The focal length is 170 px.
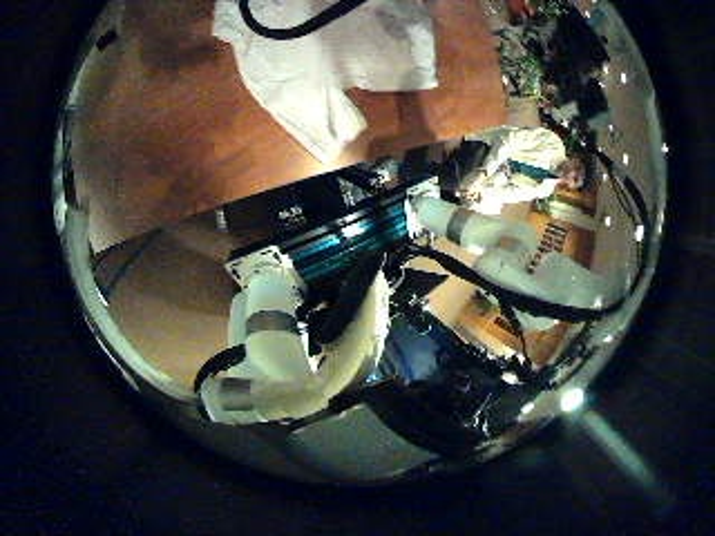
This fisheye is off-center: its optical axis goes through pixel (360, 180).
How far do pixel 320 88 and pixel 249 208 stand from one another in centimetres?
89.0

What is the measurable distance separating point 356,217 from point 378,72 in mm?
319

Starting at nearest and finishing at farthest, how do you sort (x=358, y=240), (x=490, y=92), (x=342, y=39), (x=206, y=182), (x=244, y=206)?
1. (x=206, y=182)
2. (x=342, y=39)
3. (x=358, y=240)
4. (x=490, y=92)
5. (x=244, y=206)

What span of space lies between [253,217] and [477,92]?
1197mm

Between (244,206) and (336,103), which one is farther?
(244,206)

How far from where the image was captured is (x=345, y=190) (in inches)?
30.18

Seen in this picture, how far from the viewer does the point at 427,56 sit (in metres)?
0.33

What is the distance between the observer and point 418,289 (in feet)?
1.14

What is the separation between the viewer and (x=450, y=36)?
35.2 centimetres

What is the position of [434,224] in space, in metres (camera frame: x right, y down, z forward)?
(0.189, 0.111, 0.401)

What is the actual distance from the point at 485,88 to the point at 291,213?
735 mm

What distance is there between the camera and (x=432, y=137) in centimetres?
38.3

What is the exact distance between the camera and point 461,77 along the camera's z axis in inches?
15.56

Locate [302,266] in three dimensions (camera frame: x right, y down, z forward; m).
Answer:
(-0.134, 0.203, 0.360)

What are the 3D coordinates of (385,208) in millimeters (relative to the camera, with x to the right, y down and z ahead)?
(66, 73, 431)

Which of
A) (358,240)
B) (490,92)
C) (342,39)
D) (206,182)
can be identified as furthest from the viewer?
(490,92)

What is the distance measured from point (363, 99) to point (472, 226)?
343 millimetres

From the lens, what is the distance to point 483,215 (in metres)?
0.32

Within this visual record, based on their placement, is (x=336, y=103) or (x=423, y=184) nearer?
(x=336, y=103)

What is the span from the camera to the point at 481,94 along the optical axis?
454 mm

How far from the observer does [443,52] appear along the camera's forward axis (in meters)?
0.35

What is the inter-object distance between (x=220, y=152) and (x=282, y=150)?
0.10m

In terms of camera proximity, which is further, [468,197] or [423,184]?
[468,197]
